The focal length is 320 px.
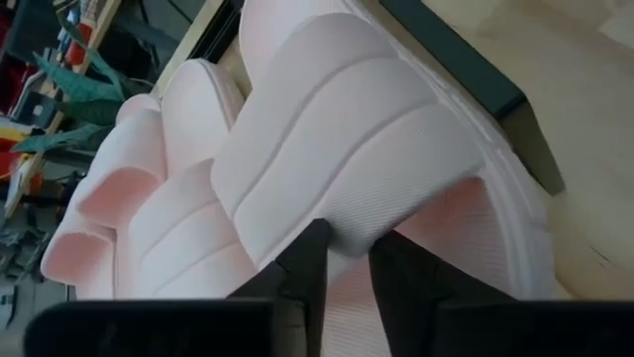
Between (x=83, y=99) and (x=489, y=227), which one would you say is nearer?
(x=489, y=227)

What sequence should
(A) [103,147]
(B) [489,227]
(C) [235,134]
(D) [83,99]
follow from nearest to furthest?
(B) [489,227] → (C) [235,134] → (A) [103,147] → (D) [83,99]

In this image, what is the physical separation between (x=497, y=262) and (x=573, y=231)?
19.0 cm

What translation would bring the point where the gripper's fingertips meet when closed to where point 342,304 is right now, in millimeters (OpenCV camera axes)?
(-2, 27, 9)

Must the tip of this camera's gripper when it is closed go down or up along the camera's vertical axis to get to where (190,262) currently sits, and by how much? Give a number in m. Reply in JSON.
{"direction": "down", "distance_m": 0.021}

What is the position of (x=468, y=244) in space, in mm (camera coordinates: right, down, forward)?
(46, 19, 98)

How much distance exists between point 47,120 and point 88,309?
2274 mm

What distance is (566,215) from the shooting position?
232 mm

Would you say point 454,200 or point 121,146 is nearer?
point 454,200

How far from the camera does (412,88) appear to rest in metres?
0.10

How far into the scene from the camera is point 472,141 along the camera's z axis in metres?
0.09

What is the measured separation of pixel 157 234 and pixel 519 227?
0.17 m

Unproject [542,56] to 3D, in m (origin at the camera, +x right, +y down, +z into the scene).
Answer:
(0.184, -0.103, 0.261)

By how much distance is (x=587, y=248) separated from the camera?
221 mm

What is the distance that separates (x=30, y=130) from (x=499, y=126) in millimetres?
2614

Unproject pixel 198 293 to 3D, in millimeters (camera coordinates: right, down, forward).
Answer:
(-58, 53, 153)

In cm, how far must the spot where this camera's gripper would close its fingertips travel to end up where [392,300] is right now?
3.2

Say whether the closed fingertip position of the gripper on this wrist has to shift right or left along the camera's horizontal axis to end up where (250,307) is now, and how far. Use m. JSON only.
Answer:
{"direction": "left", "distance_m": 0.018}

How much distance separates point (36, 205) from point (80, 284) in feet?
9.25

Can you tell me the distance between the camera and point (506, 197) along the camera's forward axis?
88mm

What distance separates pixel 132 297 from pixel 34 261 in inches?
116.78

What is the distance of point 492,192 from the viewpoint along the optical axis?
88 mm

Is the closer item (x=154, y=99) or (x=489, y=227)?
(x=489, y=227)

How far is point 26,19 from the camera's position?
2.05 meters

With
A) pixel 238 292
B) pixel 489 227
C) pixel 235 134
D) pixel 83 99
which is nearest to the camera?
pixel 238 292

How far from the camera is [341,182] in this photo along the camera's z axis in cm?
10.4

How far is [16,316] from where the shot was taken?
3.15 m
